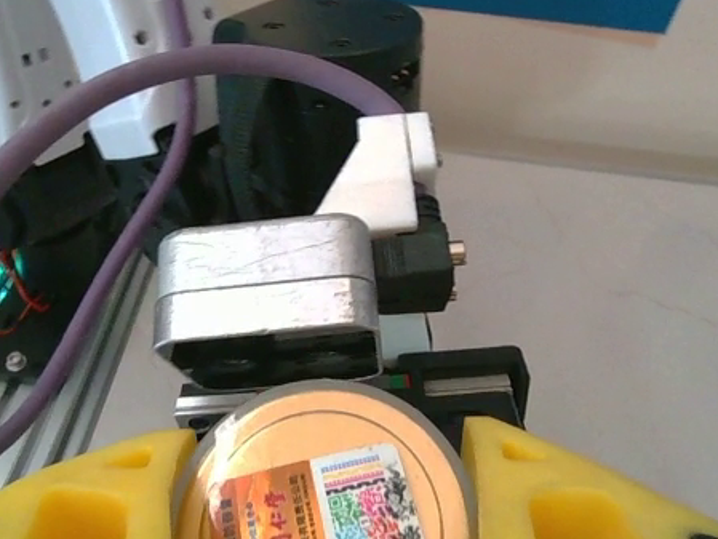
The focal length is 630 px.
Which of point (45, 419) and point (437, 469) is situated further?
point (45, 419)

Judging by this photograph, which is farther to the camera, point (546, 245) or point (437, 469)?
point (546, 245)

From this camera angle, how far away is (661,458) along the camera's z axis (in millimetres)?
458

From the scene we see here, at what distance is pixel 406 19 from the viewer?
191 millimetres

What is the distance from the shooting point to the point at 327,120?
0.180 metres

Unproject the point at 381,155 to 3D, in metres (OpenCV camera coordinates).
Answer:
(0.005, -0.024, 0.133)

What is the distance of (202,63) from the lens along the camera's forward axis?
0.146 meters

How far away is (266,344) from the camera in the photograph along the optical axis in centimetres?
11.3

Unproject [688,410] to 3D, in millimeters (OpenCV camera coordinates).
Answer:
(246, 105, 490)

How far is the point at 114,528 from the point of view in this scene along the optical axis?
0.067m

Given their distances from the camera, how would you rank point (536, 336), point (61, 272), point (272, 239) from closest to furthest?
point (272, 239), point (61, 272), point (536, 336)

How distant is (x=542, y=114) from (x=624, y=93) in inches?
3.52

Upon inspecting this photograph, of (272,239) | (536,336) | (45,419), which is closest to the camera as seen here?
(272,239)

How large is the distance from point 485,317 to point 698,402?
16.8cm

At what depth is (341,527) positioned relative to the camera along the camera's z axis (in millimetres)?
66

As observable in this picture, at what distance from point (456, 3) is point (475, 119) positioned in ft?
0.469

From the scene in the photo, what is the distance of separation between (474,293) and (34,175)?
0.354 metres

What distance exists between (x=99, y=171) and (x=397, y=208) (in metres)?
0.330

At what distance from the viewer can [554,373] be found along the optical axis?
0.499 metres

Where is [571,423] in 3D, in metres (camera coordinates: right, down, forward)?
(0.153, 0.110, 0.469)

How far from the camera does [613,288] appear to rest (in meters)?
0.571

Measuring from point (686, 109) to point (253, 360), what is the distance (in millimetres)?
748
